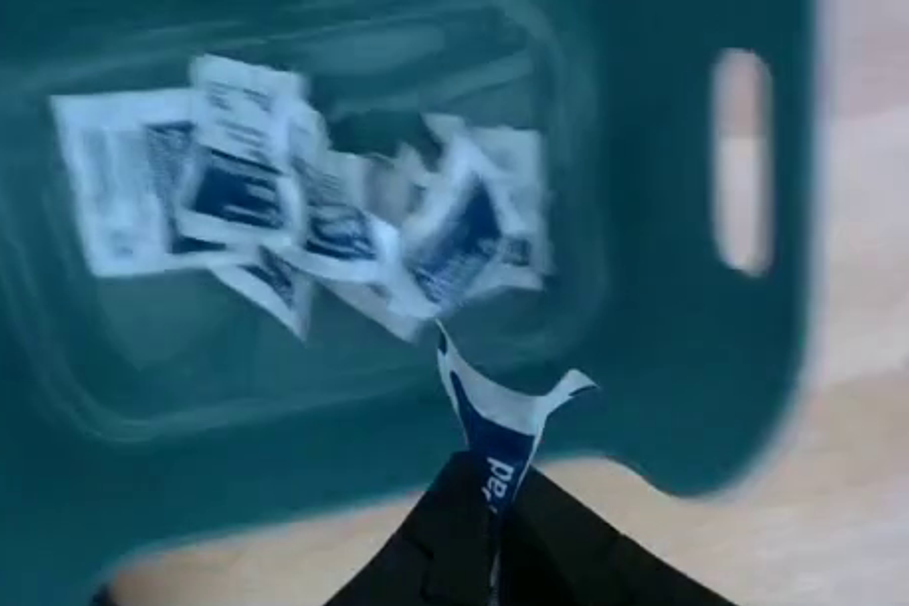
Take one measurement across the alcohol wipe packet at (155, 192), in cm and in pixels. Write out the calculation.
Physical size ~ 4.8 cm
Edges: (135, 92), (172, 271)
Size in pixels = sqrt((172 - 135)**2 + (271 - 92)**2) = 183 px
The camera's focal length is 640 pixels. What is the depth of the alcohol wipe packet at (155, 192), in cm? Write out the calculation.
Depth = focal length * physical size / size in pixels = 640 * 4.8 / 183 = 16.8 cm
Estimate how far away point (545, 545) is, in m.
0.07
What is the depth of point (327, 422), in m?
0.20
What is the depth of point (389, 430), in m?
0.20
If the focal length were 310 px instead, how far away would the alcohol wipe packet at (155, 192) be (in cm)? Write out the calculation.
Depth = focal length * physical size / size in pixels = 310 * 4.8 / 183 = 8.1 cm
